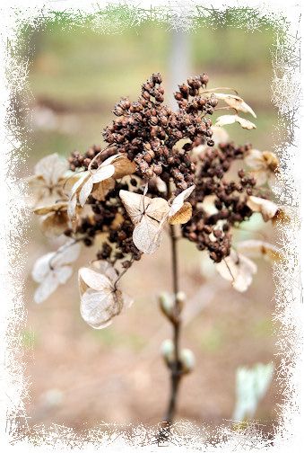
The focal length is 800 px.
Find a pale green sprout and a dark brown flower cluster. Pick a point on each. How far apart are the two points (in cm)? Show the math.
Pale green sprout: pixel (251, 389), depth ≈ 61.8 cm
Dark brown flower cluster: pixel (171, 166), depth ≈ 47.2 cm
Gap across the image ≈ 17.3 cm
Depth gap = 61.8 − 47.2 = 14.6 cm
Straight-line distance = √(gap across the image² + depth gap²) = √(17.3² + 14.6²) = 22.6 cm
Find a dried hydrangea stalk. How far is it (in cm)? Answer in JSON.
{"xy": [155, 202], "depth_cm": 46.6}
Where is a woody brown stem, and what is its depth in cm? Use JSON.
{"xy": [176, 340], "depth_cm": 57.5}
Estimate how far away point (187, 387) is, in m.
0.82
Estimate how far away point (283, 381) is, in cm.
57.7
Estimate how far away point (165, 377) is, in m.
0.84
